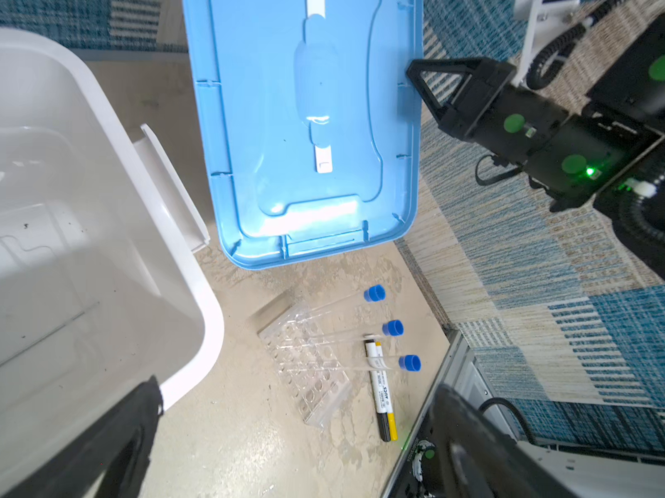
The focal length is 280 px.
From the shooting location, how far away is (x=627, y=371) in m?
0.568

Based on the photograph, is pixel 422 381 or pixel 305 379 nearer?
pixel 305 379

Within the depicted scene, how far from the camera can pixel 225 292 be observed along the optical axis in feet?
1.189

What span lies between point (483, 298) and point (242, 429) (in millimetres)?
555

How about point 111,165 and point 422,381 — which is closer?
point 111,165

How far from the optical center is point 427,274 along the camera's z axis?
717 mm

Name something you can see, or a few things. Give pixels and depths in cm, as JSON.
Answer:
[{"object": "white bin", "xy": [21, 194], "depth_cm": 23.2}, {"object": "blue lid", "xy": [301, 129], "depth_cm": 28.5}]

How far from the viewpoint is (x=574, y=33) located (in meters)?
0.258

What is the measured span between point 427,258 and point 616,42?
42.5 cm

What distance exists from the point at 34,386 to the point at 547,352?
80.7 centimetres

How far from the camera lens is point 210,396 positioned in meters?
0.315

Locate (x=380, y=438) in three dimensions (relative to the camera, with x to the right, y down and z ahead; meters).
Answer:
(0.072, 0.281, 0.464)

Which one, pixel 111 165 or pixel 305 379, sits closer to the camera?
pixel 111 165

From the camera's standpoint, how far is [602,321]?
55.7 cm

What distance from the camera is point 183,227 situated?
0.192 m

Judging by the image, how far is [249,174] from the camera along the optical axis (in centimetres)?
26.5

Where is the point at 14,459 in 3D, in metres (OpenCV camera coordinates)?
(-0.261, 0.163, 0.200)

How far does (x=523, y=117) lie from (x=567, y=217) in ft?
1.099
